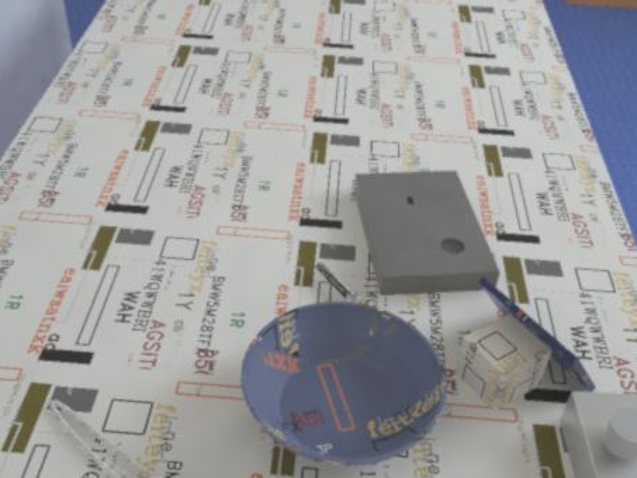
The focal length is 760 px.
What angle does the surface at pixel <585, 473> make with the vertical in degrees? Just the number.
0
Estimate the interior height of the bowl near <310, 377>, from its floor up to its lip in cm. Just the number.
3.5
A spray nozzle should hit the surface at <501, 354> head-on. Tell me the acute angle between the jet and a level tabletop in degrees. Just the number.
90
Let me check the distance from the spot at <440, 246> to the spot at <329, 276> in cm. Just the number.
10.3
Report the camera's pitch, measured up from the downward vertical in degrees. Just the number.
50
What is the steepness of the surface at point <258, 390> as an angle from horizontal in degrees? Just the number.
54
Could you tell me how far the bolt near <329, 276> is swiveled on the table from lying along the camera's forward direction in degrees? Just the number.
36
